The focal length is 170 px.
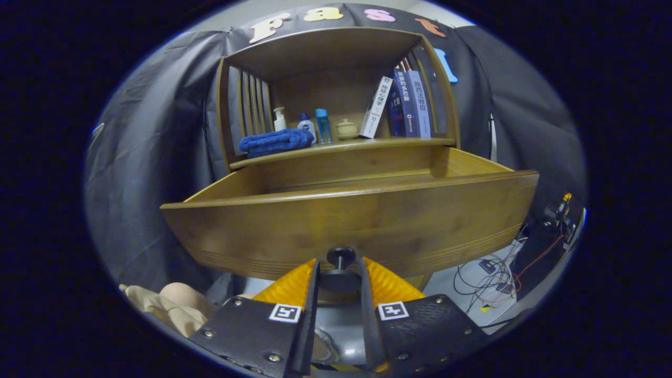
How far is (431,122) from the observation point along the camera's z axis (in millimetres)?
394

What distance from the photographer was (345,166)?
18.15 inches

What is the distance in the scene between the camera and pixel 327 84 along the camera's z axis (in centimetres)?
55.8

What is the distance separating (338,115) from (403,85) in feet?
1.001

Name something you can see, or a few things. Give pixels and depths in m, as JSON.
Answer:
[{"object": "dark round drawer knob", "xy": [341, 257], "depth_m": 0.146}, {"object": "tall brown wooden cabinet", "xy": [336, 105], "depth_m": 0.598}]

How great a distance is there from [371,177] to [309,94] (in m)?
0.482

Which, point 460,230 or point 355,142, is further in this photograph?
point 355,142

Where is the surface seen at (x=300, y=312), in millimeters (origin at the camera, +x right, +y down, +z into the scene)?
(-20, 65, 63)

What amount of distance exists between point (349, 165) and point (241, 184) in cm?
28.9

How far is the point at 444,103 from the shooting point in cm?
29.5

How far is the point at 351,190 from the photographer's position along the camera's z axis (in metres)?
0.136

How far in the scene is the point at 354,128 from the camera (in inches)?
21.30

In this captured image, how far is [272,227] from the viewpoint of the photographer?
0.150 m

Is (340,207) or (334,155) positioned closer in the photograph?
(340,207)

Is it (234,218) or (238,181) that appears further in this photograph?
(238,181)

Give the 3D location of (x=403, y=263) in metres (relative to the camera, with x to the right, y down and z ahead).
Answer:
(0.068, 0.082, 0.161)

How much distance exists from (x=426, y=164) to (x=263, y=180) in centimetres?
48.3

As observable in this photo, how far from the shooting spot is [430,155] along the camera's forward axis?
42.4cm
